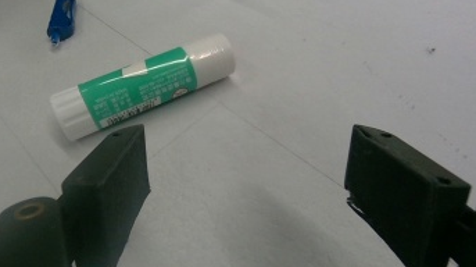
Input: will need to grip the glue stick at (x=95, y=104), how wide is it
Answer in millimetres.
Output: About 23 mm, judging by the image.
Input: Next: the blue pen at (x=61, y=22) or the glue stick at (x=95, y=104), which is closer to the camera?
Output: The glue stick is in front.
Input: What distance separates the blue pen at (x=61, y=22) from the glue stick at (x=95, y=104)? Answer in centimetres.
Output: Straight line: 10.3 cm.
